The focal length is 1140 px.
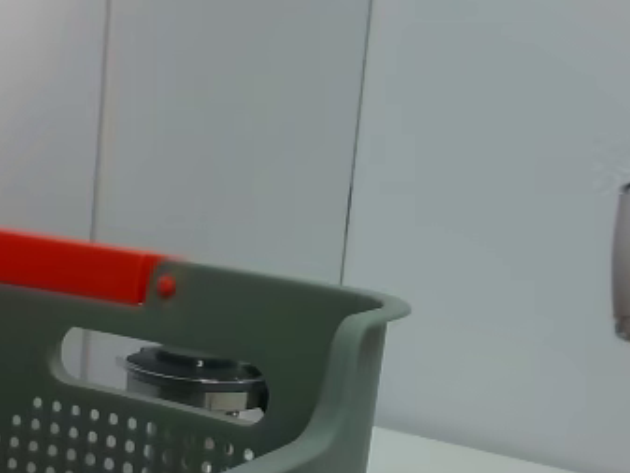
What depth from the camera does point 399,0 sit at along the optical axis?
0.996m

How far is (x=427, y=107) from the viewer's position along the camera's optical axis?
3.236 feet

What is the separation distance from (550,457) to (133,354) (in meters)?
0.405

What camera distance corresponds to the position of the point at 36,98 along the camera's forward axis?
63.2 centimetres

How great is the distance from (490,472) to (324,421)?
58.4 centimetres

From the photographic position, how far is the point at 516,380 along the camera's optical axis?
95.5cm

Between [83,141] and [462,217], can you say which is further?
[462,217]

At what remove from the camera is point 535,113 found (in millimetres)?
940

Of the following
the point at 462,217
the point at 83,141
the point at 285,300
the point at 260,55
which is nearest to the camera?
the point at 285,300

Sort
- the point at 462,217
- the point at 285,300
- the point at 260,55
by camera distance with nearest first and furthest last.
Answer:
the point at 285,300
the point at 260,55
the point at 462,217

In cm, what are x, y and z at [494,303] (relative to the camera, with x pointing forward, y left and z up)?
(96.2, -15.1, -5.7)

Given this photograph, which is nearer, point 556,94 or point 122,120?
point 122,120

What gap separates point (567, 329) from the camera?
931 mm

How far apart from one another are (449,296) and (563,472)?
17.4cm

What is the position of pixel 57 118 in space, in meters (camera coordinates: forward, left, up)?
(0.649, 0.147, 0.067)

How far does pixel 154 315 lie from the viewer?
48.4 centimetres

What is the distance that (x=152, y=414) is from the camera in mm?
488

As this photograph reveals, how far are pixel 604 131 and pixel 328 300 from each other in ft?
1.762

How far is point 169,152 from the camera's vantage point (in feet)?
2.471

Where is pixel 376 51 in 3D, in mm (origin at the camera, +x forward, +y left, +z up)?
(1008, -54, 162)

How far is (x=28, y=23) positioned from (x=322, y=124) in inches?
14.42

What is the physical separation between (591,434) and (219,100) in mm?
407

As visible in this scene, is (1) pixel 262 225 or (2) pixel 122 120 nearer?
(2) pixel 122 120
